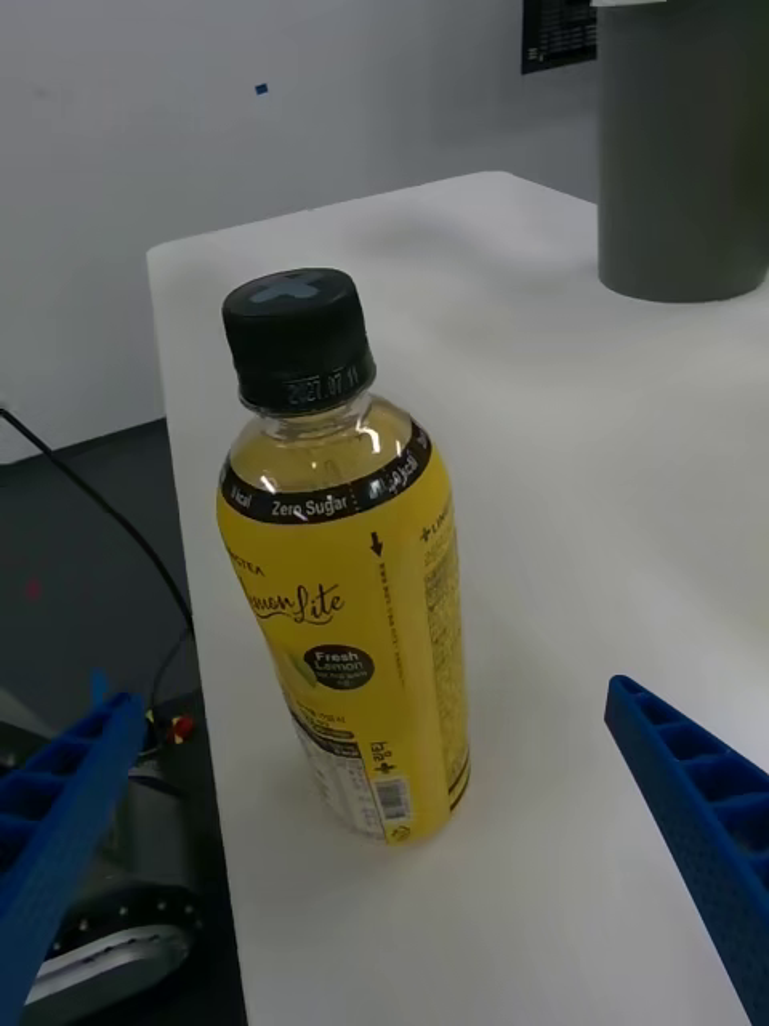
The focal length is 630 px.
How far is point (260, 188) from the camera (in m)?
1.741
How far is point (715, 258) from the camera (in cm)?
54.9
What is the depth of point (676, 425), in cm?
43.6
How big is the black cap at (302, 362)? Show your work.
Physical size: about 3.2 cm
Endpoints: (283, 273), (314, 411)
Size in pixels = sqrt((314 - 283)^2 + (411 - 273)^2) = 141 px
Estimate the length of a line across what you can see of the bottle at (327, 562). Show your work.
Physical size: about 5.8 cm
Endpoints: (245, 594), (452, 515)
Size in pixels = sqrt((452 - 245)^2 + (594 - 515)^2) = 222 px
